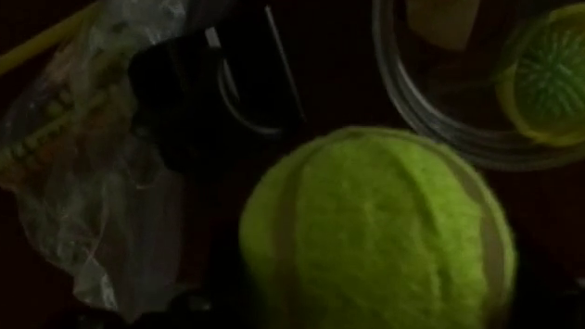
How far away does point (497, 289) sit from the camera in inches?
5.47

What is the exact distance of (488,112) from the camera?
1.000ft

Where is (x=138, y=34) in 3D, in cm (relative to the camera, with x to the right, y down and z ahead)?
(-5.4, -4.5, 23.4)

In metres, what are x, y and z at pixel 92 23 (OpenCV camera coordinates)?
(-0.073, -0.051, 0.243)

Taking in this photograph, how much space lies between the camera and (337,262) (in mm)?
133

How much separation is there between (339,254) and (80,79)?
14.7cm

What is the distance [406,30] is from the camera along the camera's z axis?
0.291m

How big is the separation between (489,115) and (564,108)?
0.098ft

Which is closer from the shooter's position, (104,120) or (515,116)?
(104,120)

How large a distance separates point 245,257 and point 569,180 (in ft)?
0.790

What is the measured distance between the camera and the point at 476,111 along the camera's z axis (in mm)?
307

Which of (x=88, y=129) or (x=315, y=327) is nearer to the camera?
(x=315, y=327)

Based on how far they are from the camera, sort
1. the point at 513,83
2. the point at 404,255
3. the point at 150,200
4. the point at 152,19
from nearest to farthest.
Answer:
the point at 404,255, the point at 152,19, the point at 150,200, the point at 513,83

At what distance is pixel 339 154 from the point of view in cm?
14.1

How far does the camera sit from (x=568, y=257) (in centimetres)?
35.0

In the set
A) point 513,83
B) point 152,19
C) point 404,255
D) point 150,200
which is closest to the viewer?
point 404,255

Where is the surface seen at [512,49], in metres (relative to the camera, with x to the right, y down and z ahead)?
(0.090, -0.047, 0.289)

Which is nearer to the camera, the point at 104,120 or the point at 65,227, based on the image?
the point at 104,120

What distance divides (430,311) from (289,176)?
39 mm

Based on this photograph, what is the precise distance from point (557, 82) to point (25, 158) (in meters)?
0.230

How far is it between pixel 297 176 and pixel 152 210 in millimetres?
134

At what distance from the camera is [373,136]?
0.142 m

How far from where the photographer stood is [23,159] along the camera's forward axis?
29.8 centimetres
